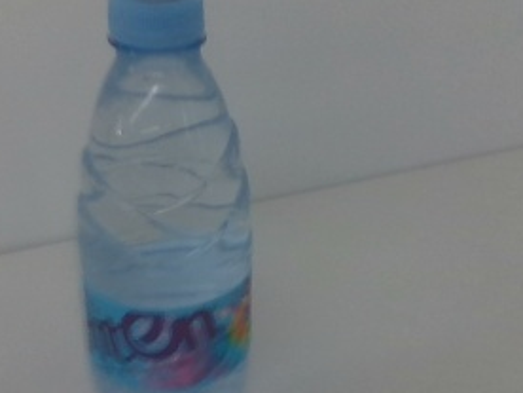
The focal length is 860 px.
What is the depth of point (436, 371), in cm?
38.4
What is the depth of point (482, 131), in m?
0.558
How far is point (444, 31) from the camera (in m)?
0.507
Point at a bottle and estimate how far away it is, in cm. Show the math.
Location: (163, 200)
Edges: (78, 205), (247, 205)
Apparent size = 247 − 78 = 169 px
Actual size ≈ 6.1 cm
Depth = focal length × actual size / apparent size = 860 × 6.1 / 169 = 31.0 cm
